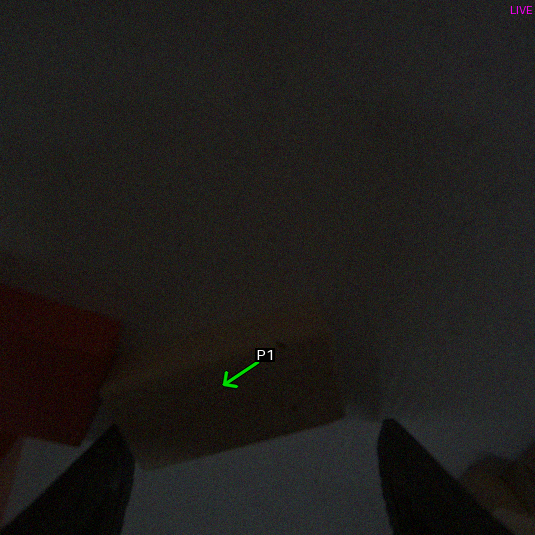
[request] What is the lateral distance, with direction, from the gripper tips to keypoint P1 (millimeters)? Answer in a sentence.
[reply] I need to move sideways to line up with keypoint P1, and the move is 8 mm left.
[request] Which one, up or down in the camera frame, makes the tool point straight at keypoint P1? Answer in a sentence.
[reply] Pointing the TCP at keypoint P1 means moving it in the image up.
